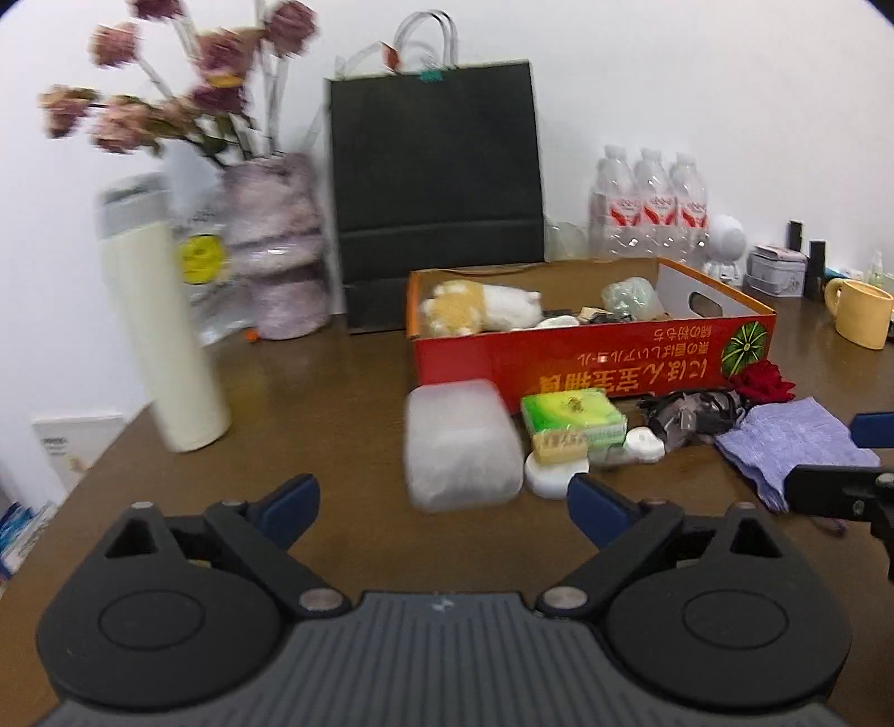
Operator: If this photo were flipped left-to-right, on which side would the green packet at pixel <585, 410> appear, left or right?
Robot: left
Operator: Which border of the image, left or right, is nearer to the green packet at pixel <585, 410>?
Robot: right
